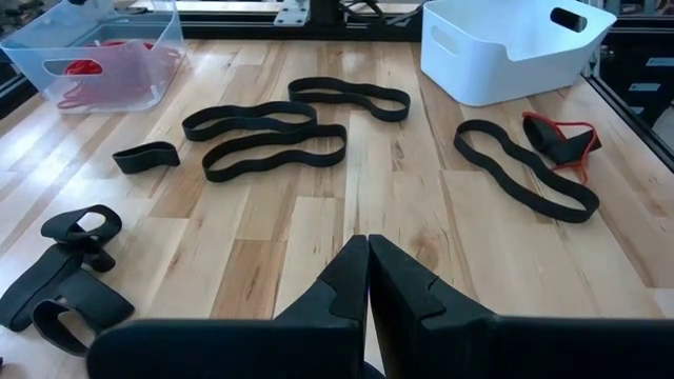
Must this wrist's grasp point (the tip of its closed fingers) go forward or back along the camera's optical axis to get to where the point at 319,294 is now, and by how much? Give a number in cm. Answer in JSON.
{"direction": "back", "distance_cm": 4.3}

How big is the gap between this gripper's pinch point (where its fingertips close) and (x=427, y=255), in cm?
16.8

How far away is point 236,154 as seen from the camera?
34.8 cm

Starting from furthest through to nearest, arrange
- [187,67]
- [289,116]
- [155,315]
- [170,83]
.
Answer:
[187,67] > [170,83] > [289,116] > [155,315]

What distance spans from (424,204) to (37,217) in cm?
33.7

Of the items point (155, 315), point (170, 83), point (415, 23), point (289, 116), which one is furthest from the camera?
point (415, 23)

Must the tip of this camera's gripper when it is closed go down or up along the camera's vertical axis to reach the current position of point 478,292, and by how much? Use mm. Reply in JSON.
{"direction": "down", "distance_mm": 52}

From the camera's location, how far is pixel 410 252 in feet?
0.872

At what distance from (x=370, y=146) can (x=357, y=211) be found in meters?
0.090

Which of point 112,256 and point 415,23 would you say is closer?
point 112,256

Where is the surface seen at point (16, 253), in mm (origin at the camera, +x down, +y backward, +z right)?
(48, -266, -255)

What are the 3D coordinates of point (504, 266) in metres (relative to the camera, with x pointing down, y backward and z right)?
(0.056, -0.256, 0.125)

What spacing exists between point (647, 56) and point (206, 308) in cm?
71.3

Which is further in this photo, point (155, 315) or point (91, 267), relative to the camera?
point (91, 267)

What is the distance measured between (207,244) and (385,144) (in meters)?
0.200

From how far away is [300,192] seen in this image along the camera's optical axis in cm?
31.2

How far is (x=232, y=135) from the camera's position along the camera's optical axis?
14.64 inches

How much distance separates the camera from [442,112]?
15.84 inches

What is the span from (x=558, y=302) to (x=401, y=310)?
224 mm

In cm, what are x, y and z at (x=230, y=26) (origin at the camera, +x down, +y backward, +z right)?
(-26.7, -54.6, -17.6)

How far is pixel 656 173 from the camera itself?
32.6 cm

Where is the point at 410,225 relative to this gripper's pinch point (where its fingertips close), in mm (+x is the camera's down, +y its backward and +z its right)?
(9, -175, 49)

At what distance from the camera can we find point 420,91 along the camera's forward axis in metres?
0.436

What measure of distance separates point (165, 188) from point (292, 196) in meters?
0.119

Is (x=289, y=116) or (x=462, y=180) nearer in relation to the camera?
(x=462, y=180)

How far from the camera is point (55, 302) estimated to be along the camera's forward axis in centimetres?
21.7

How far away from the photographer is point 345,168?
1.094ft
